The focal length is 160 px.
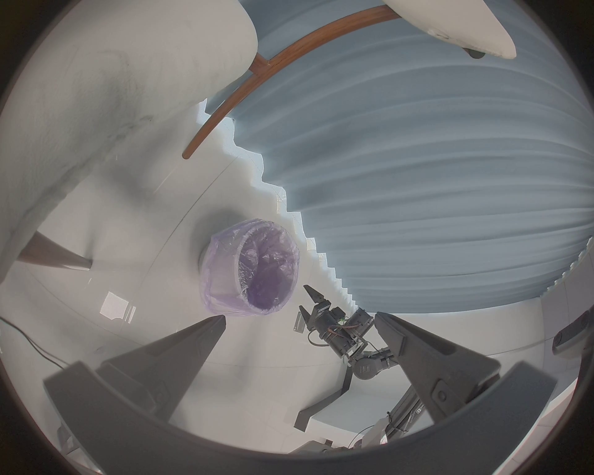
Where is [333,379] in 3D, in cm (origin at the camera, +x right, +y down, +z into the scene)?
(38.0, 146.9, 129.5)

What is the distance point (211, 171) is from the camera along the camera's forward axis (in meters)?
0.499

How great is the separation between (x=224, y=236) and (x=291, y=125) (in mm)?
432

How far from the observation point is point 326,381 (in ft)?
3.754

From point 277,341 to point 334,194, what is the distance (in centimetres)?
75.2

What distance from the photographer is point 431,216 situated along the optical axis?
585 mm

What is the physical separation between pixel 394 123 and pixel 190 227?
28.36 inches

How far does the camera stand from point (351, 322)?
0.343 meters

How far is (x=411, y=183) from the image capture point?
511mm

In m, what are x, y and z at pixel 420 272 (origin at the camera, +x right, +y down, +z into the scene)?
(0.882, 0.247, 0.951)

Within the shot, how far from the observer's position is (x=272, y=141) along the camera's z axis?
56.4cm

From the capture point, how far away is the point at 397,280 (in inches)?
43.87

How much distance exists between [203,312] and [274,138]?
0.662m

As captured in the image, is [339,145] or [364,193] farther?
[364,193]

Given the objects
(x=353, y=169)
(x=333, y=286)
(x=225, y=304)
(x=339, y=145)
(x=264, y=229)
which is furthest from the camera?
(x=333, y=286)

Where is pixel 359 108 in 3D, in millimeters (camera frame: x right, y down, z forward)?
(196, -413, 401)

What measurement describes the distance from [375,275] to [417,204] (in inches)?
27.63

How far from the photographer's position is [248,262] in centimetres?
44.5

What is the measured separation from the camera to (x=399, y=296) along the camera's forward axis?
4.338 feet

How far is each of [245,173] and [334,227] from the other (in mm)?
512

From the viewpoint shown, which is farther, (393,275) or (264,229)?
(393,275)

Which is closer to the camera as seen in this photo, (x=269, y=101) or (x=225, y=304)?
(x=225, y=304)

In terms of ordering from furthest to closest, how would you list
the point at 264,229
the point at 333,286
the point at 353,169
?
1. the point at 333,286
2. the point at 353,169
3. the point at 264,229
